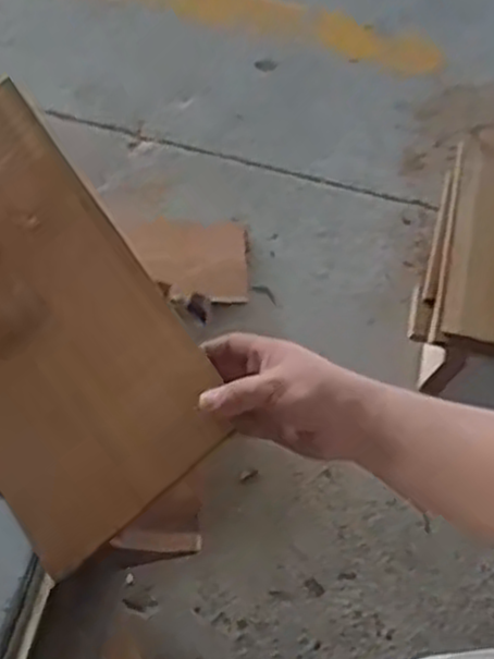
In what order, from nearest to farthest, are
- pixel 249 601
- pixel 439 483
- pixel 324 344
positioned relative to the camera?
pixel 439 483
pixel 249 601
pixel 324 344

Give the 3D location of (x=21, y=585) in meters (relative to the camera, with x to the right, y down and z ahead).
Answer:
(-0.188, 0.212, 0.640)

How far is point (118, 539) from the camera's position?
2.118 ft

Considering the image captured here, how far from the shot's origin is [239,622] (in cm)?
139.3

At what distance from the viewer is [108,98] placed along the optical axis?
208.1 cm

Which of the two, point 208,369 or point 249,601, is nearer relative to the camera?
point 208,369

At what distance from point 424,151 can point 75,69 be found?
86.4cm

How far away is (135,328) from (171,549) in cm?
18.5

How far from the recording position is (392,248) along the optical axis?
1.772 m

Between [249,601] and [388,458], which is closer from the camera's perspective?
[388,458]

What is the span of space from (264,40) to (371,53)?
9.94 inches

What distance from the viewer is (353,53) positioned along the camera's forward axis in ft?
6.504

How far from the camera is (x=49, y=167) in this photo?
701 millimetres

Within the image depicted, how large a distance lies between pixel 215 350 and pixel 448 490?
0.714ft

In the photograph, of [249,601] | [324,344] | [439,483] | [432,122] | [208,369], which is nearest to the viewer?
[439,483]

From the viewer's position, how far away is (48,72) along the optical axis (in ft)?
6.795

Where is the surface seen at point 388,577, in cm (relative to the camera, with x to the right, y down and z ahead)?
(25.8, 45.2, 144.4)

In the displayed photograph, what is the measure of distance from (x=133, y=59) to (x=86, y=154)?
374mm

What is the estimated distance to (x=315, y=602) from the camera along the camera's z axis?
4.659 feet

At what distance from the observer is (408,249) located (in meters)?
1.767

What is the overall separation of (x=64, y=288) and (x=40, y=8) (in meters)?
1.575

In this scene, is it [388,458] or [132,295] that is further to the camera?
[132,295]

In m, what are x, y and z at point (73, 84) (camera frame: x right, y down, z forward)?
(-0.430, -0.587, 2.081)
